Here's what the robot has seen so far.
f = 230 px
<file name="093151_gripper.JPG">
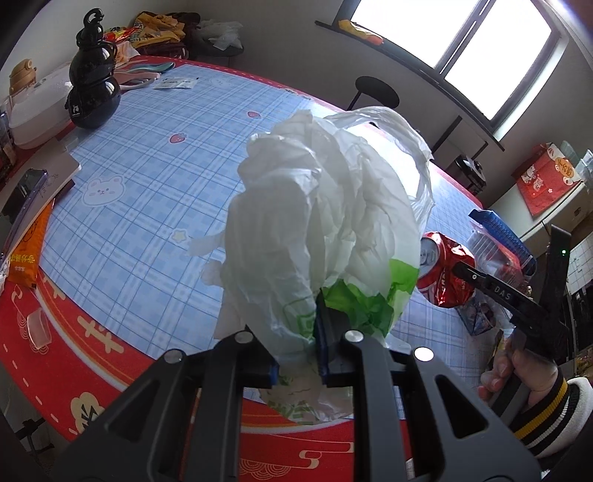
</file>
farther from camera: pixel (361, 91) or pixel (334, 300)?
Pixel (361, 91).

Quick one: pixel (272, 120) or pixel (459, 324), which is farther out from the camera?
Pixel (272, 120).

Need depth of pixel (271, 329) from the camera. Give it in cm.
7.3 cm.

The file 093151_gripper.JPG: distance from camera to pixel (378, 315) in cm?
9.8 cm.

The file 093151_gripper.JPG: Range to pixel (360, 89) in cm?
96.2 cm.

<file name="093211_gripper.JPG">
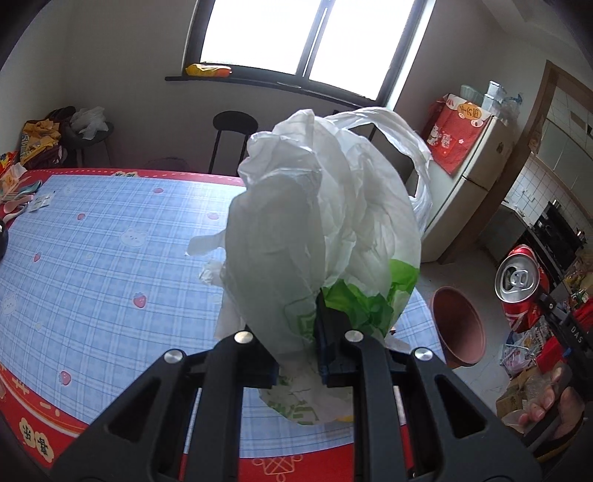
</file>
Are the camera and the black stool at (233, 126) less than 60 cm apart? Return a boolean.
False

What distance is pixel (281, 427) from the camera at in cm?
23.2 cm.

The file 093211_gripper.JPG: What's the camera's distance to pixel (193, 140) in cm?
119.3 cm.

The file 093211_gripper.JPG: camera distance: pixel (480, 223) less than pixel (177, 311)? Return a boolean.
False

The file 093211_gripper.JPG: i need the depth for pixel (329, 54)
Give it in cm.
112.9 cm.

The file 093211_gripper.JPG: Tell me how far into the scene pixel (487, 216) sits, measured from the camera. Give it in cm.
155.1 cm.

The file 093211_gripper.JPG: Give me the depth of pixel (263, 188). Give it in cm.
7.3 cm.

